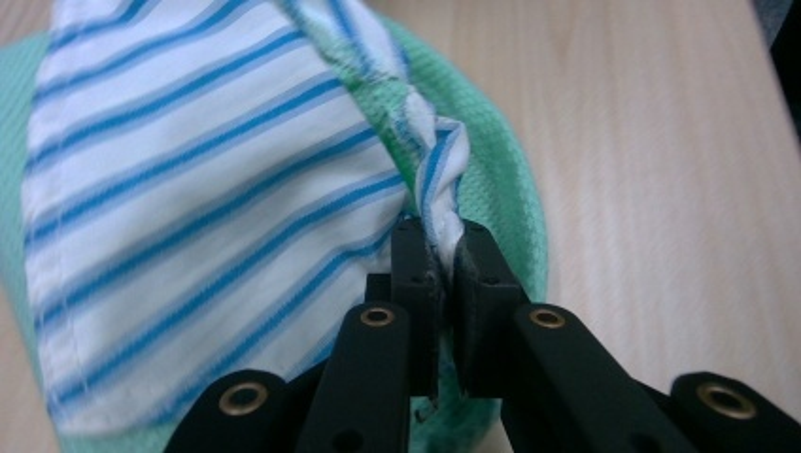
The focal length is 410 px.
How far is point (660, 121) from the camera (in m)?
0.133
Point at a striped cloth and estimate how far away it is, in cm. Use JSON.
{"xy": [216, 193], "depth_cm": 10.4}
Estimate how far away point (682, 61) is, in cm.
14.2
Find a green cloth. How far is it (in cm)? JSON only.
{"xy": [499, 202], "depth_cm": 10.4}
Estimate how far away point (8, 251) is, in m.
0.111
